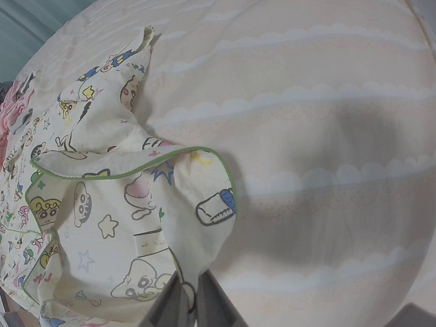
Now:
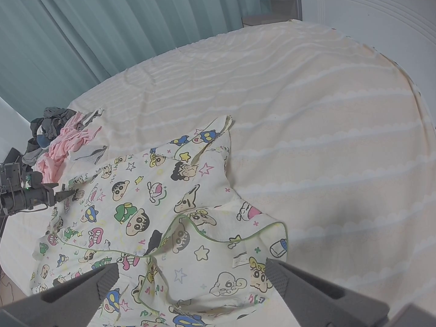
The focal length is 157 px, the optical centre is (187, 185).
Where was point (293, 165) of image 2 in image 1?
[242, 72]
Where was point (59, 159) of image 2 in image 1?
[2, 138]
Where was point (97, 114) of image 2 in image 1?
[32, 77]
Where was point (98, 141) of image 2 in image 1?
[29, 106]
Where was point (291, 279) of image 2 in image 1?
on the gripper
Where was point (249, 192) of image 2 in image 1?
[168, 122]
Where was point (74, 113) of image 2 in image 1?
[11, 84]
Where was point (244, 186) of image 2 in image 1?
[162, 114]
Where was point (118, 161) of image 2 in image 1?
[36, 122]
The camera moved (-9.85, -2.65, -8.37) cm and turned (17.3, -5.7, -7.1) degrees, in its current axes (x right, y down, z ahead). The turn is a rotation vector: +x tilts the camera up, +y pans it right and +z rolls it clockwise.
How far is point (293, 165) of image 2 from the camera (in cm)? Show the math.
Same point in image 1: (242, 72)
Lens distortion: too large to triangulate
Depth by eye ≈ 23.2 cm
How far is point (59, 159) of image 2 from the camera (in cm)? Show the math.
Same point in image 1: (2, 138)
Lens distortion: too large to triangulate
Depth by eye ≈ 56.4 cm
